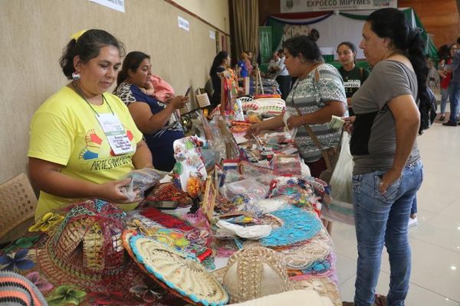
1. Width of the craft ornament at [189, 165] please. Roughly is fine.
About 0.1 m.
2. Of the straw hat with pattern at [88, 249] and the lanyard, which lies nearer to the camera?
The straw hat with pattern.
3. Give me the width of the straw hat with pattern at [88, 249], please. Roughly is fine.
About 0.3 m.
